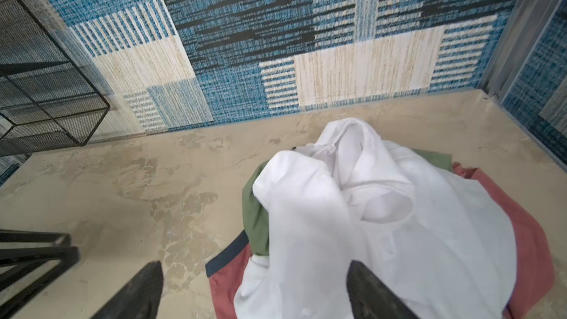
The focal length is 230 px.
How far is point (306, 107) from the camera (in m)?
0.510
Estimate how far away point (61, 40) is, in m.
0.463
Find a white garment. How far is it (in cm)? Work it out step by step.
Pixel: (358, 201)
Edge pixels: (269, 235), (513, 235)
Size in the image = 513 - 269 = 244 px
Real size ≈ 23.4 cm
Depth = focal length * real size / size in the image = 230 * 23.4 / 244 = 22.1 cm
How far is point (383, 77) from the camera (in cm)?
44.7
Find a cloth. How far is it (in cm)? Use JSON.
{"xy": [225, 267], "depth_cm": 29.4}
